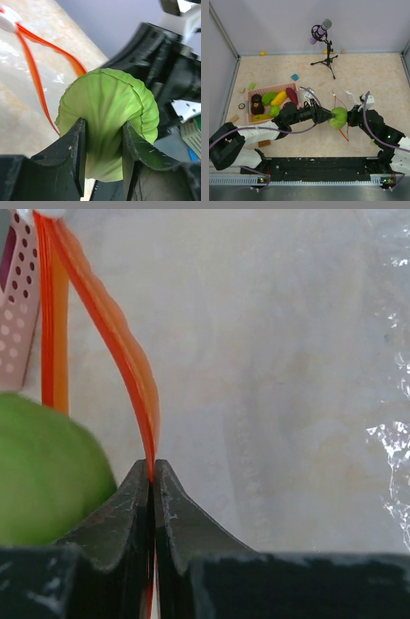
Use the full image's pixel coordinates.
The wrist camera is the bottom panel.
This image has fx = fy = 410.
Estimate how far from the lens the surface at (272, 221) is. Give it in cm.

I'd say 33.1cm.

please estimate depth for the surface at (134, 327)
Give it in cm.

Estimated at 34.6cm.

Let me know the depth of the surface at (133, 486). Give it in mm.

Maybe 113mm.

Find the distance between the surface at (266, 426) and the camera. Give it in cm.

Its depth is about 28.9cm.

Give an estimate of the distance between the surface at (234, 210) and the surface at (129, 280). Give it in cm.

approx 10.7cm

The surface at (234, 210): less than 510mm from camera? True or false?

true

